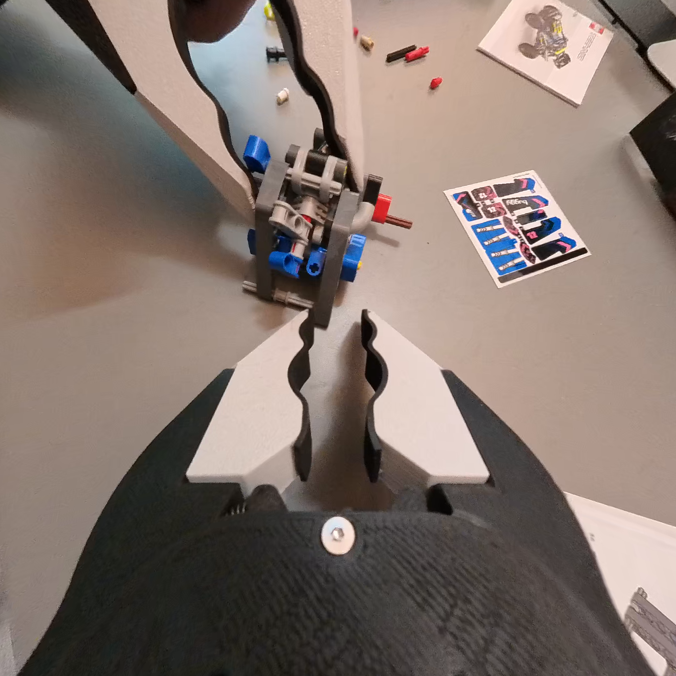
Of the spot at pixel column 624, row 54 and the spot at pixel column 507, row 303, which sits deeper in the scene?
the spot at pixel column 624, row 54

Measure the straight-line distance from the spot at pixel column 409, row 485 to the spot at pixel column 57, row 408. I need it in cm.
15.5 centimeters

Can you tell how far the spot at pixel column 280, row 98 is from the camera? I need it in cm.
19.6 centimeters

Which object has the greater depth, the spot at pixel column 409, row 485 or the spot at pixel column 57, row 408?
the spot at pixel column 57, row 408

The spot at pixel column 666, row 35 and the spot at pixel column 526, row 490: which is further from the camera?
the spot at pixel column 666, row 35

